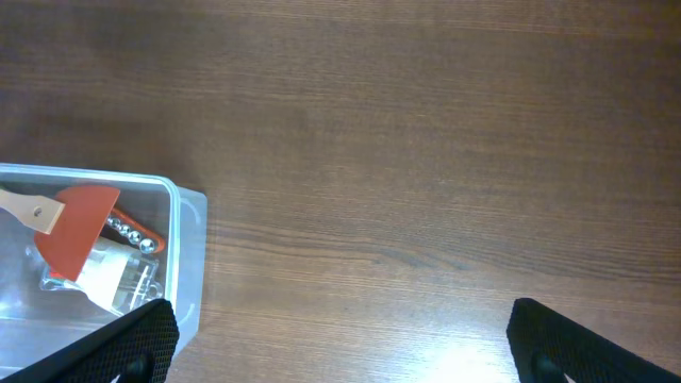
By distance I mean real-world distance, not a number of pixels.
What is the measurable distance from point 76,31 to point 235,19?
0.19 meters

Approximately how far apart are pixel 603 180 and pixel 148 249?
0.51m

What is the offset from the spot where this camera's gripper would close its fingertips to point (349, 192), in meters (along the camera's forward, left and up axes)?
(0.299, -0.014, 0.033)

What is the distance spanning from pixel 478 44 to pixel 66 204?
1.601 ft

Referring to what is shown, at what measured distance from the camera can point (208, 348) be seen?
388 mm

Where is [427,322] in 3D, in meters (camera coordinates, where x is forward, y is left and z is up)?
(0.385, -0.101, -0.148)

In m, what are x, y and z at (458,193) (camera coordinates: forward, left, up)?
(0.392, -0.137, -0.003)

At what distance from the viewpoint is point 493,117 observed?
0.40 metres

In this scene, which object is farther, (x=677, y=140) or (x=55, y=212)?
(x=677, y=140)

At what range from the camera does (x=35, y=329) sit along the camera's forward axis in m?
0.39

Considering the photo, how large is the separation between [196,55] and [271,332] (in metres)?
0.33

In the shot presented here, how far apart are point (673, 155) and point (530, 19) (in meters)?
0.23

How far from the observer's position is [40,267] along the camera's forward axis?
15.55 inches

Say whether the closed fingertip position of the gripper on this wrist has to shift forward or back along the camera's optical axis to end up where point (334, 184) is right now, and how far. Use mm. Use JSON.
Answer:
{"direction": "forward", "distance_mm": 300}

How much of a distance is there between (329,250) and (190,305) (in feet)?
0.51

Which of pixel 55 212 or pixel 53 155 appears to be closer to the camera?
pixel 55 212

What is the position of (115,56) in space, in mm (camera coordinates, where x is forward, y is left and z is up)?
(407, 264, 159)

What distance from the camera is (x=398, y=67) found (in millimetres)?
401

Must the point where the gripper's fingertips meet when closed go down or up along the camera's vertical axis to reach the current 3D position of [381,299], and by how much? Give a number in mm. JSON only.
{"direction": "down", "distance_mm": 88}

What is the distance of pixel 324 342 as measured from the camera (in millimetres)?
386

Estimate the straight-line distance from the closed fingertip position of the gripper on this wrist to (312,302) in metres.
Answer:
0.31

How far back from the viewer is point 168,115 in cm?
40.2

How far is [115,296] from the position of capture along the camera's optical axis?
14.07 inches

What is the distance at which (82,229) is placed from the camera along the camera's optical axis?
349 millimetres
